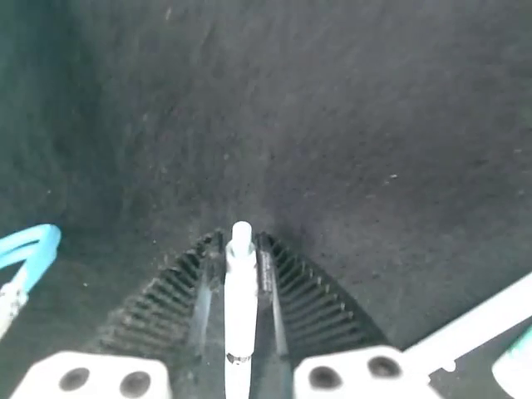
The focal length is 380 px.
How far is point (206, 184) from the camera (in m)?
0.144
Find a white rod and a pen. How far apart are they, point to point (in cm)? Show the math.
White rod: at (478, 326), depth ~ 16.4 cm
Pen: at (241, 283), depth ~ 12.5 cm
Difference across the image ~ 10.5 cm
Depth difference = 16.4 - 12.5 = 3.9 cm
Distance = sqrt(difference across the image**2 + depth difference**2) = sqrt(10.5**2 + 3.9**2) = 11.2 cm
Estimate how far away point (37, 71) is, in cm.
12.9
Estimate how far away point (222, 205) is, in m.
0.147
